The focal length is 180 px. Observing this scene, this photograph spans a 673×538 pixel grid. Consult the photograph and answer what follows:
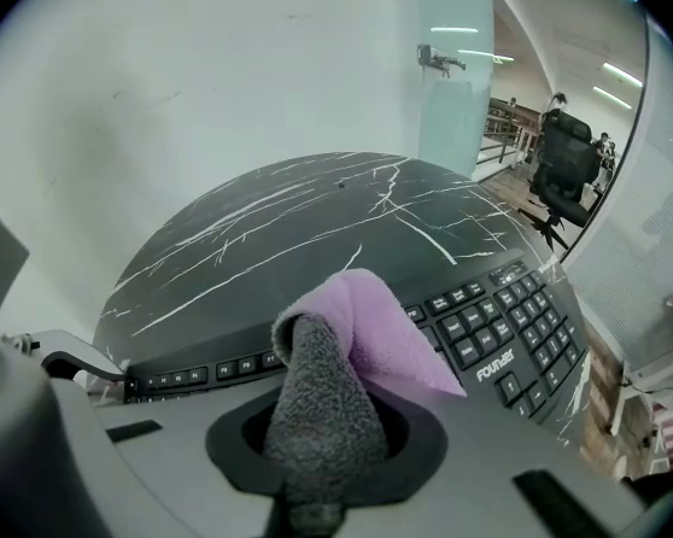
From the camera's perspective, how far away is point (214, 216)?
1.063 feet

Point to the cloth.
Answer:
(363,322)

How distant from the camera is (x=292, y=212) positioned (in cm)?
28.3

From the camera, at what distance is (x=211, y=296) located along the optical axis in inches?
7.39

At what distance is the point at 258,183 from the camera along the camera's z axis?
39.8cm

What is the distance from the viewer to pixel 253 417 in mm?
54

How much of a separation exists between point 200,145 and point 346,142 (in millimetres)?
457

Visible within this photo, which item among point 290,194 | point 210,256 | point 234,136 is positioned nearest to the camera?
point 210,256

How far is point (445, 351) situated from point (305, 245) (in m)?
0.184

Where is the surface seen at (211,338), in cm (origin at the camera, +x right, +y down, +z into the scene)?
(-12.4, 6.8, 15.2)

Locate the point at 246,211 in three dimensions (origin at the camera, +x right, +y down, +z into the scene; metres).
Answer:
(-0.164, -0.108, 0.310)

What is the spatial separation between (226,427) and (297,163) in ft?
1.781

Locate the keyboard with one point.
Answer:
(519, 322)

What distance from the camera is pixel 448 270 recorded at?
5.84 inches

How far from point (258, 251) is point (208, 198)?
332 mm

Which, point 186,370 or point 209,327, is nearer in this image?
point 186,370

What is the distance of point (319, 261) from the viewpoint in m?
0.205

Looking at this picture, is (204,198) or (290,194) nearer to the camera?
(290,194)

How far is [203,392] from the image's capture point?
0.349 ft
